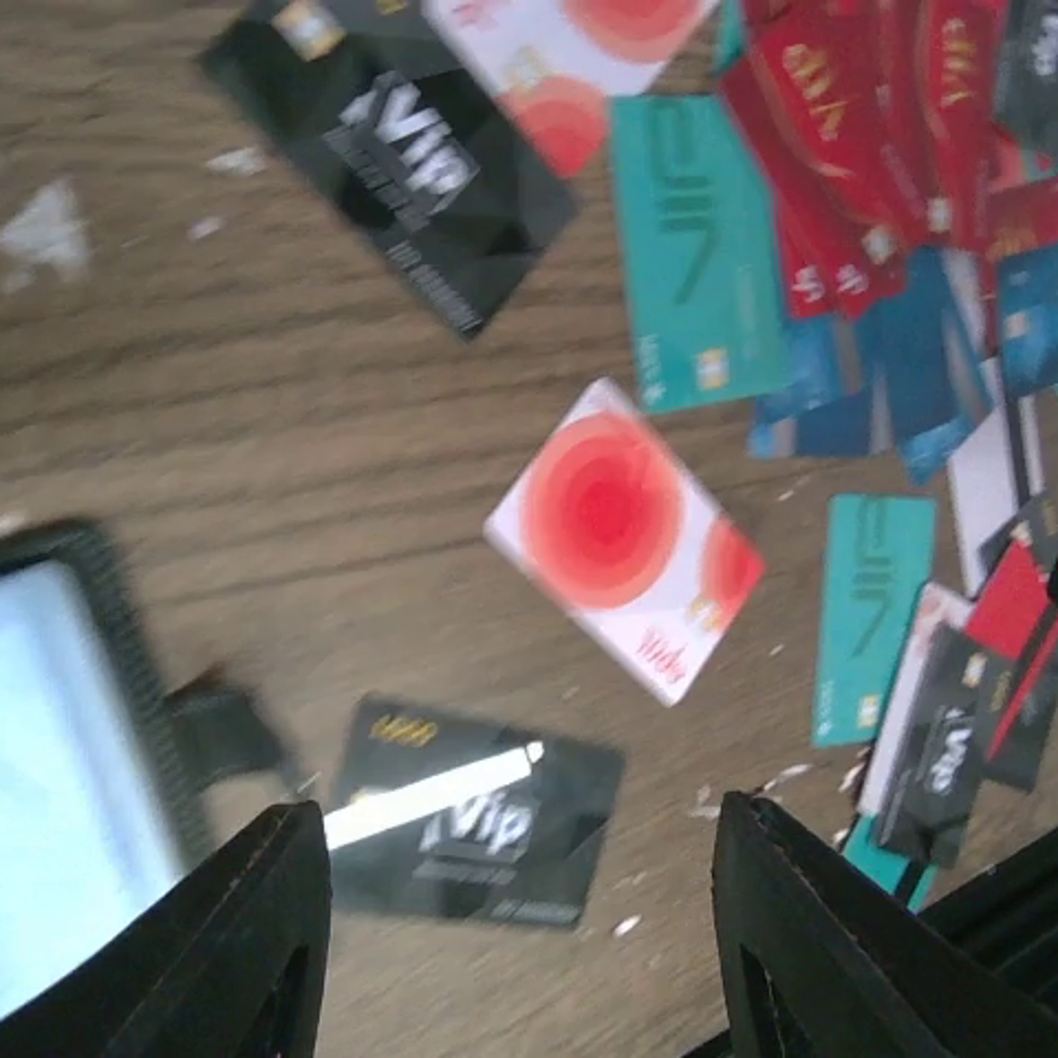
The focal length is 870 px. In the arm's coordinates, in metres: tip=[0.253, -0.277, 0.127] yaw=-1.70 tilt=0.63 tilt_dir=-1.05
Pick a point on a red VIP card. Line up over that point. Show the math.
Red VIP card: at (957, 148)
Spot straight below the gripper: (265, 659)
Error right in the image ≈ 0.243 m
Error up in the image ≈ 0.155 m
Image right, in the arm's axes = (cos(yaw), sin(yaw)) = (cos(-1.70), sin(-1.70)) = (-0.129, -0.992)
Image up, in the arm's axes = (-sin(yaw), cos(yaw)) = (0.992, -0.129)
Move = error right * image right + error up * image up = 0.243 * (-0.129, -0.992) + 0.155 * (0.992, -0.129) = (0.122, -0.261) m
Target = tip + move = (0.253, -0.277) + (0.122, -0.261) = (0.375, -0.538) m
Distance to move = sqrt(0.122^2 + (-0.261)^2) = 0.288 m
Already lined up (within 0.02 m)? 0.288 >= 0.02, so no
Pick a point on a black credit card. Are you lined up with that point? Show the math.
Black credit card: at (933, 792)
Spot straight below the gripper: (265, 659)
Error right in the image ≈ 0.245 m
Error up in the image ≈ -0.079 m
Image right, in the arm's axes = (cos(yaw), sin(yaw)) = (cos(-1.70), sin(-1.70)) = (-0.129, -0.992)
Image up, in the arm's axes = (-sin(yaw), cos(yaw)) = (0.992, -0.129)
Move = error right * image right + error up * image up = 0.245 * (-0.129, -0.992) + (-0.079) * (0.992, -0.129) = (-0.110, -0.233) m
Target = tip + move = (0.253, -0.277) + (-0.110, -0.233) = (0.143, -0.510) m
Distance to move = sqrt((-0.110)^2 + (-0.233)^2) = 0.258 m
Lined up (within 0.02 m)? 0.258 >= 0.02, so no
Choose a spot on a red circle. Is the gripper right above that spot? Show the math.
Red circle: at (605, 505)
Spot straight below the gripper: (265, 659)
Error right in the image ≈ 0.095 m
Error up in the image ≈ 0.032 m
Image right, in the arm's axes = (cos(yaw), sin(yaw)) = (cos(-1.70), sin(-1.70)) = (-0.129, -0.992)
Image up, in the arm's axes = (-sin(yaw), cos(yaw)) = (0.992, -0.129)
Move = error right * image right + error up * image up = 0.095 * (-0.129, -0.992) + 0.032 * (0.992, -0.129) = (0.019, -0.098) m
Target = tip + move = (0.253, -0.277) + (0.019, -0.098) = (0.272, -0.375) m
Distance to move = sqrt(0.019^2 + (-0.098)^2) = 0.100 m
Lined up (within 0.02 m)? 0.100 >= 0.02, so no
